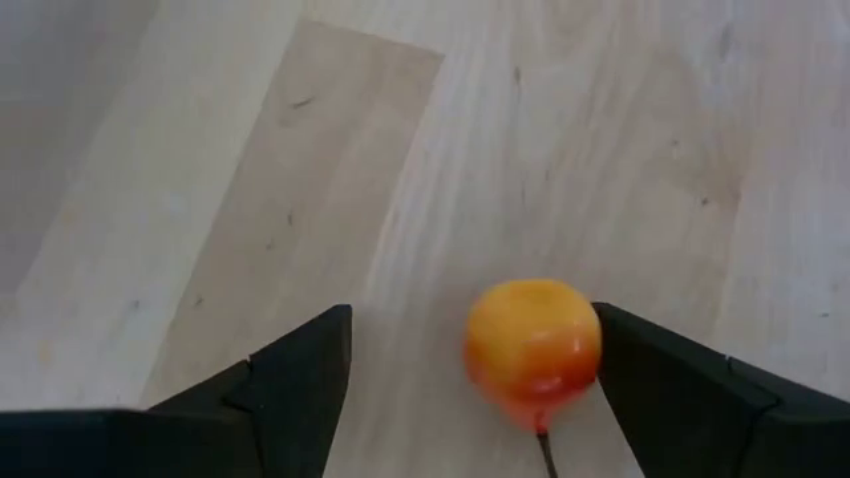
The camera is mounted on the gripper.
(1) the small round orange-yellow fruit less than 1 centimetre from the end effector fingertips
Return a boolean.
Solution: False
